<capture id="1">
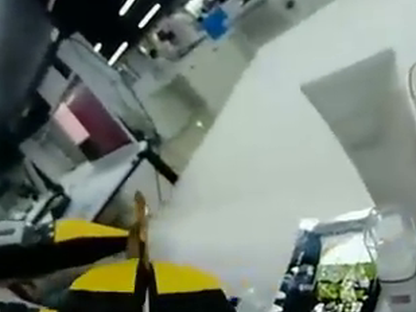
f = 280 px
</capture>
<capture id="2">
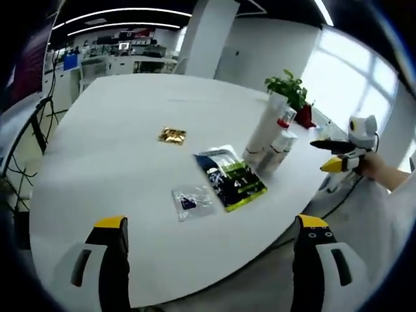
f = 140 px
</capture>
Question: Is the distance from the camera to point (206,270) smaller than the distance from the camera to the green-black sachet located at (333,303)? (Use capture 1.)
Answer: no

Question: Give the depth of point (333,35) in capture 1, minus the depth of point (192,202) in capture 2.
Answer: 464 mm

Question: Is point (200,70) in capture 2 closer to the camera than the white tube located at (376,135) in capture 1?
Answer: no

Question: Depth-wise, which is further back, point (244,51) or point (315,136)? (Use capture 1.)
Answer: point (244,51)

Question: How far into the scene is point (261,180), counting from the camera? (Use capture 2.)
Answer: approx. 315 mm

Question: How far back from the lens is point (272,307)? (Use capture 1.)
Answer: approx. 267 mm

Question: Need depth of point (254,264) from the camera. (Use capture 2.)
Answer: approx. 168 mm

